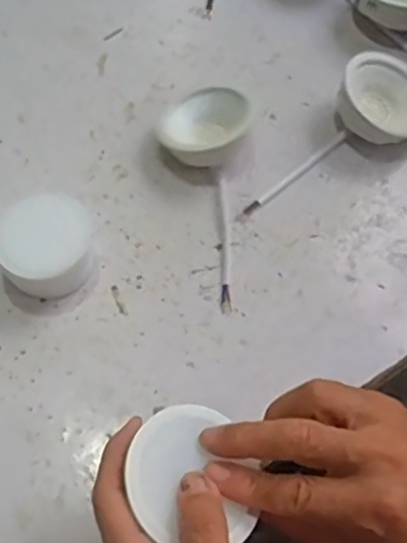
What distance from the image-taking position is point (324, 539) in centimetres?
33.0

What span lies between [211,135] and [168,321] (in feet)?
0.471

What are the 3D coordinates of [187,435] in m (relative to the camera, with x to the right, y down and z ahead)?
(-0.008, 0.082, 0.337)

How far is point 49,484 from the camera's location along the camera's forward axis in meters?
0.395

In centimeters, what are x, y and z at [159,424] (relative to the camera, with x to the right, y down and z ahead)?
(-2.2, 7.7, 33.8)

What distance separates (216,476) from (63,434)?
124 mm

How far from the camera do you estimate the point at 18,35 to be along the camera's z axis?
55.6 centimetres

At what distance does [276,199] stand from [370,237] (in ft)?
0.229

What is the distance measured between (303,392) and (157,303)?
151 mm

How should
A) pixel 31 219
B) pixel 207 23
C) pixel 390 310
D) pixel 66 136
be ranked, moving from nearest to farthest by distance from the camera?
pixel 31 219
pixel 390 310
pixel 66 136
pixel 207 23

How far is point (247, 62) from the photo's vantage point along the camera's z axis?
0.563 metres

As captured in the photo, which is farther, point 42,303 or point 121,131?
point 121,131

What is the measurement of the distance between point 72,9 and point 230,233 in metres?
0.249

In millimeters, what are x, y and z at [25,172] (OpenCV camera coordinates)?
(-132, -73, 494)

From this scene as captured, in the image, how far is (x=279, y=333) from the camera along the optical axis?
1.483 feet

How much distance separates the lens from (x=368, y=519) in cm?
30.6

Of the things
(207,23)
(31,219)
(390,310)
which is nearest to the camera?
(31,219)

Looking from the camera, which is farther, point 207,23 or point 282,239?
point 207,23

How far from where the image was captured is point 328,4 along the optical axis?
1.968 feet

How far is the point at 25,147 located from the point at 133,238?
0.114 m

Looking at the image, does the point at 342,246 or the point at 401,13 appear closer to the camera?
the point at 342,246

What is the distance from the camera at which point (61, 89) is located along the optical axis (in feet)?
1.752

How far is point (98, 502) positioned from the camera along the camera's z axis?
1.025 ft
